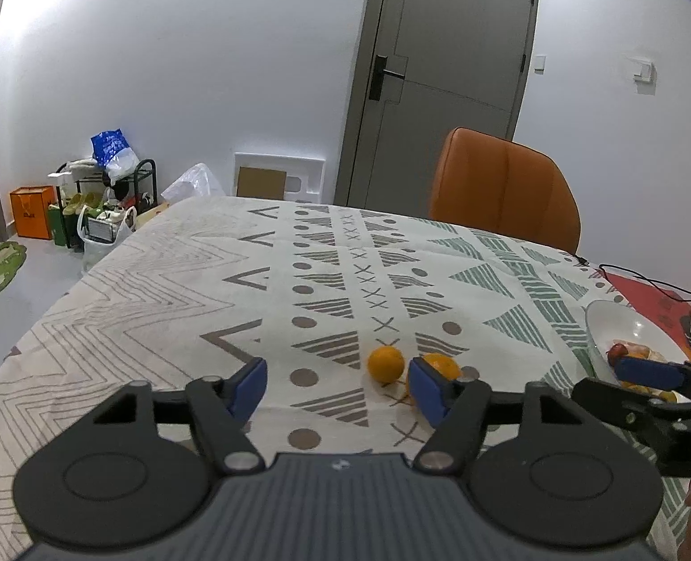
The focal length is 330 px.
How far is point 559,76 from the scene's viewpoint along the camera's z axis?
1.061 meters

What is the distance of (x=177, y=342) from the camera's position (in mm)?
208

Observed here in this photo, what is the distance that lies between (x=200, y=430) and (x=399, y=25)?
171.4cm

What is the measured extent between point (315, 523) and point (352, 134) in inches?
64.49

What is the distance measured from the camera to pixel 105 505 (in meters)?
0.036

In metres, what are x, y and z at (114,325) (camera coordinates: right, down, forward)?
(-0.176, 0.034, 0.208)

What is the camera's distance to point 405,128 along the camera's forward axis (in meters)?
1.492

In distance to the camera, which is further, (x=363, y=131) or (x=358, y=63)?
(x=363, y=131)

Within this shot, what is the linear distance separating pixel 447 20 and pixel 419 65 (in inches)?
12.02

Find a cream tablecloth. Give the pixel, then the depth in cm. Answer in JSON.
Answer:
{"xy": [298, 273], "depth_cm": 31.2}

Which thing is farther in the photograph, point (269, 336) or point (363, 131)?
point (363, 131)

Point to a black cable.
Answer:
(646, 280)

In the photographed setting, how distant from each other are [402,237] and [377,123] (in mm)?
1271

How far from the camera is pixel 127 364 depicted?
7.18 inches

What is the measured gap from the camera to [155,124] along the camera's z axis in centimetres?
138.1

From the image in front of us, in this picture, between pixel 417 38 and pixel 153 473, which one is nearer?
pixel 153 473

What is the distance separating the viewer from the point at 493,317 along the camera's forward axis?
298 millimetres

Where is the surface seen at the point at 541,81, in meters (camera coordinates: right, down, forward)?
(0.966, -0.979, 1.200)

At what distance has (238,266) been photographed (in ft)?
1.008
